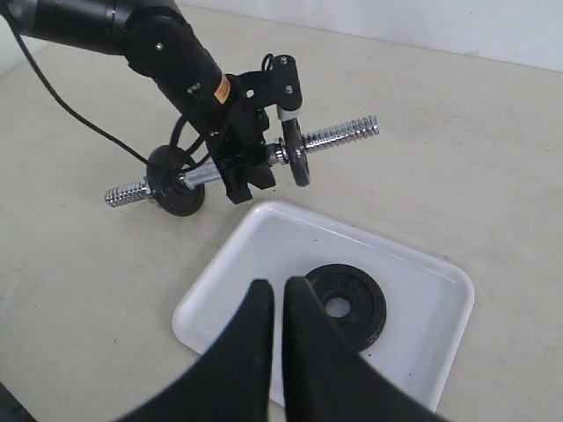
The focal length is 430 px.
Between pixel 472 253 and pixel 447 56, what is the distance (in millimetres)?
356

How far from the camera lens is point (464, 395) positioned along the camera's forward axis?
370mm

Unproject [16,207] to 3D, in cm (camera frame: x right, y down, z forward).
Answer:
(-37.7, 2.2, 62.7)

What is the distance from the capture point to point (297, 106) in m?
0.415

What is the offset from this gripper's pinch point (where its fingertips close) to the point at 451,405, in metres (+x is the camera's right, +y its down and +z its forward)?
(0.145, 0.147, 0.246)

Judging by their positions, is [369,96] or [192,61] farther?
[369,96]

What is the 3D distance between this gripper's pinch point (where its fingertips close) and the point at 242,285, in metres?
0.365

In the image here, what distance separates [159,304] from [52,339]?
0.397 ft

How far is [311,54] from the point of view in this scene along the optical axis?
0.745 meters

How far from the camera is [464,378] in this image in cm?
37.8

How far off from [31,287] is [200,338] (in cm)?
23.7

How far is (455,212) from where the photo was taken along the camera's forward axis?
0.489 meters

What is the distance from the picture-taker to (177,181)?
0.506 m

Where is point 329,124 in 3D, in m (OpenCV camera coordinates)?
(0.071, -0.098, 0.623)

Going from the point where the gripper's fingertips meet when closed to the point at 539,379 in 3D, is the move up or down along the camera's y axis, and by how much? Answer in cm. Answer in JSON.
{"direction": "down", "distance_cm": 12.5}

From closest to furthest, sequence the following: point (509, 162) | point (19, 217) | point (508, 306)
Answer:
point (508, 306)
point (509, 162)
point (19, 217)

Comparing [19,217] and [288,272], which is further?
[19,217]

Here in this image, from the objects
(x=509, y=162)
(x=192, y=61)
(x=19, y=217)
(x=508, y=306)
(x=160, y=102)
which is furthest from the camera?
(x=160, y=102)

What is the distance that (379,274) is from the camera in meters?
0.454

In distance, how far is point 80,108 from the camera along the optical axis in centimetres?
76.5

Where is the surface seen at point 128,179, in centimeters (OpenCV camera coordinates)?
(-21.6, -1.8, 62.2)

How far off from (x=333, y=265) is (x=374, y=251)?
0.050m

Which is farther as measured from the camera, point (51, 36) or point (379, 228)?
point (379, 228)

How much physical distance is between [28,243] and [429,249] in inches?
19.82

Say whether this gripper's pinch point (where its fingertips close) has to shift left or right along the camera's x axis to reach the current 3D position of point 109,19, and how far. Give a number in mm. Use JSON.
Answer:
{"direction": "left", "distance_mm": 129}

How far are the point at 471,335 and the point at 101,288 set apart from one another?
0.399m

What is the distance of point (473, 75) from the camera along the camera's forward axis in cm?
63.4
